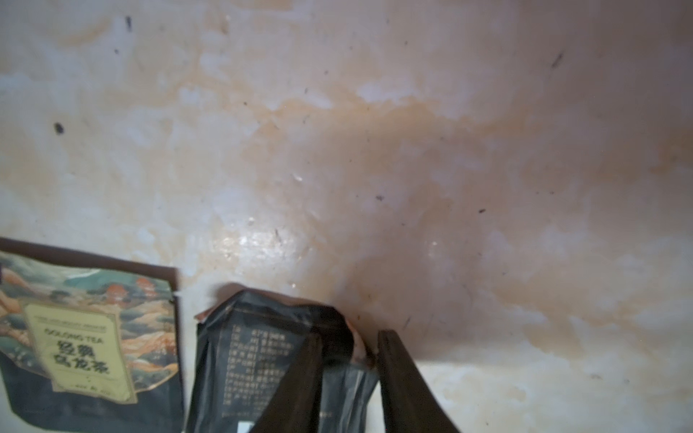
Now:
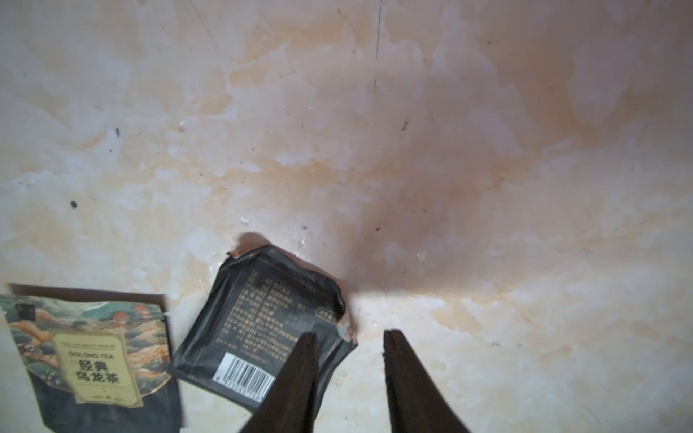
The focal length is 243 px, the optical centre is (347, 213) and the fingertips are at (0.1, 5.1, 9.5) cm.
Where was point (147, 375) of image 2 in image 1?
[144, 367]
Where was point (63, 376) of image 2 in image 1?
[37, 358]
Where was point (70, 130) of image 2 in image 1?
[60, 15]
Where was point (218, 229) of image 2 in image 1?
[260, 187]
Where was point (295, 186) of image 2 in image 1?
[378, 140]
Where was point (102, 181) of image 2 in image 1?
[102, 98]
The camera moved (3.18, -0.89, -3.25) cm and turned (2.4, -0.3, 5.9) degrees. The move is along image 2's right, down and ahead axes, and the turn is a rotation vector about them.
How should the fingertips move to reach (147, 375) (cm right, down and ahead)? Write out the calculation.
In image 1: (144, 367)
Lens distortion: small, but non-square pixels can throw off triangulation
Depth by eye ≈ 13.3 cm
Right of the camera ≈ -11.0 cm
Down from the camera ≈ 8.3 cm
Offset = (right, down, depth) − fingertips = (-11.0, 8.3, 13.3) − (0.1, 5.1, 9.5) = (-11.1, 3.2, 3.8) cm
If I closed now, would that point be between the fingertips? no
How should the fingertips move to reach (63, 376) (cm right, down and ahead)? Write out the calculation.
In image 1: (37, 358)
Lens distortion: small, but non-square pixels can throw off triangulation
Depth by eye ≈ 13.4 cm
Right of the camera ≈ -15.7 cm
Down from the camera ≈ 8.4 cm
Offset = (right, down, depth) − fingertips = (-15.7, 8.4, 13.4) − (0.1, 5.1, 9.5) = (-15.8, 3.3, 3.9) cm
If I closed now, would that point be between the fingertips? no
